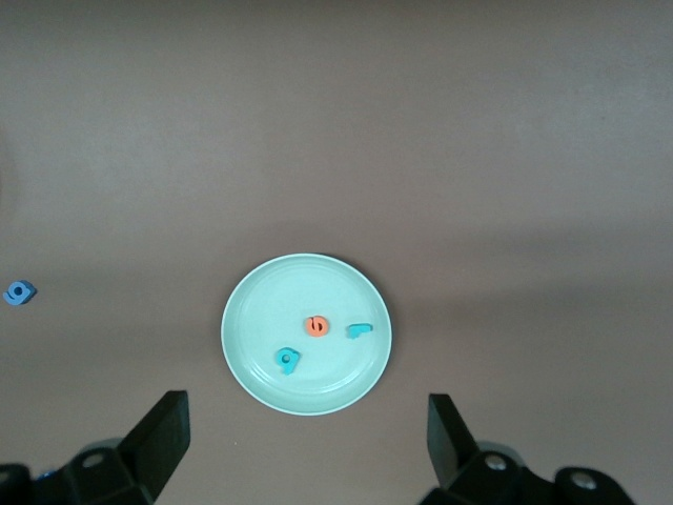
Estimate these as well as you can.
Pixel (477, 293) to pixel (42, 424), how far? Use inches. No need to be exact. 23
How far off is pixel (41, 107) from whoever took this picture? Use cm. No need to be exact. 46
